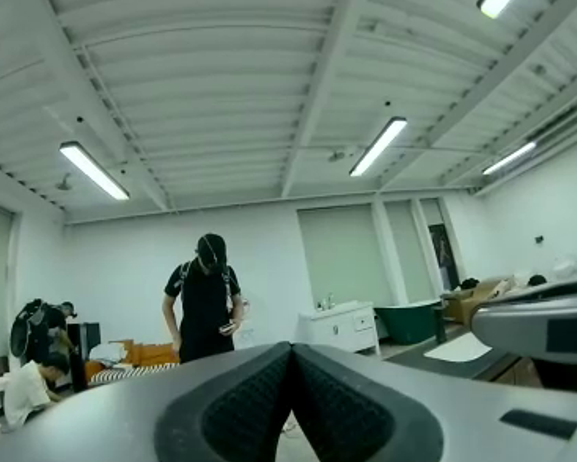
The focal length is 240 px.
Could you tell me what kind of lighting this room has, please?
Bright ceiling tube lights
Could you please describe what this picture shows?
A wide-angle view from behind a dark gripper shows a large white-walled room where a person in a black cap stands looking down, with other people at the left and furniture along the walls.
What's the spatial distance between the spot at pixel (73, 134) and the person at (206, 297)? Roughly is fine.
approx. 2.1 metres
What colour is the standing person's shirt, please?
Black
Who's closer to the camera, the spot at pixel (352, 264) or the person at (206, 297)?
the person at (206, 297)
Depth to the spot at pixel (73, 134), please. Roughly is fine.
approx. 1.7 metres
